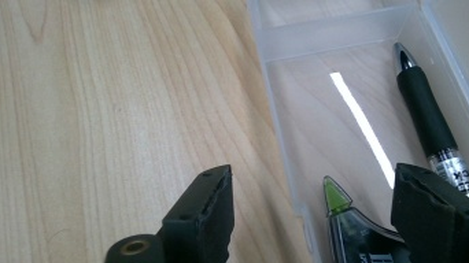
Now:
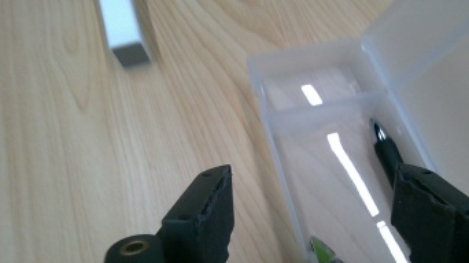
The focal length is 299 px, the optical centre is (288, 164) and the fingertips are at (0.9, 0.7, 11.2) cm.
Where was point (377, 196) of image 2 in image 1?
[392, 145]
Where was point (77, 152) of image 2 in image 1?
[28, 90]
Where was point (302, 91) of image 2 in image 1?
[307, 6]
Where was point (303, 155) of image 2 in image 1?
[304, 94]
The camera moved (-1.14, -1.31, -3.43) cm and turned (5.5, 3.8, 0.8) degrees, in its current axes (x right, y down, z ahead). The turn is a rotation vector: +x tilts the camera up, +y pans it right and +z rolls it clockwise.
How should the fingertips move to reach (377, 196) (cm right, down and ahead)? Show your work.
Same point in image 1: (392, 145)
Lens distortion: small
Without the rotation = (392, 145) rotated by (-5.5, -3.8, -0.8) degrees = (370, 173)
Parallax in y = 173 - 196 = -23 px
Pixels from centre = 173 - 164 = 9 px
Depth = (focal length * move down - pixels from centre * move ahead) / parallax = (299 * (-1.31) - 9 * (-3.43)) / (-23) = (-391.69 - (-30.87)) / (-23) = -360.82 / (-23) = 15.7 cm
Right of the camera = (x - centre x) * depth / focal length = (377 - 288) * 15.7 / 299 = 4.7 cm
Down from the camera = (y - centre y) * depth / focal length = (196 - 164) * 15.7 / 299 = 1.7 cm
From the fingertips = (right, down, depth) - fingertips = (4.7, 1.7, 15.7) - (0.9, 0.7, 11.2) = (3.8, 1.0, 4.5) cm
Between the fingers? no
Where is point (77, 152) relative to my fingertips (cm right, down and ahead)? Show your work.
Same point in image 1: (28, 90)
Lens distortion: small
Without the rotation = (28, 90) rotated by (-5.5, -3.8, -0.8) degrees = (-4, 120)
Parallax in x = -4 - 77 = -81 px
Pixels from centre = -4 - 288 = -292 px
Depth = (focal length * move right - pixels from centre * move ahead) / parallax = (299 * (-1.14) - (-292) * (-3.43)) / (-81) = (-340.86 - 1001.56) / (-81) = -1342.42 / (-81) = 16.6 cm
Right of the camera ~ -11.9 cm
Down from the camera ~ -0.6 cm
From the fingertips = (right, down, depth) - fingertips = (-11.9, -0.6, 16.6) - (0.9, 0.7, 11.2) = (-12.8, -1.3, 5.4) cm
Between the fingers? no
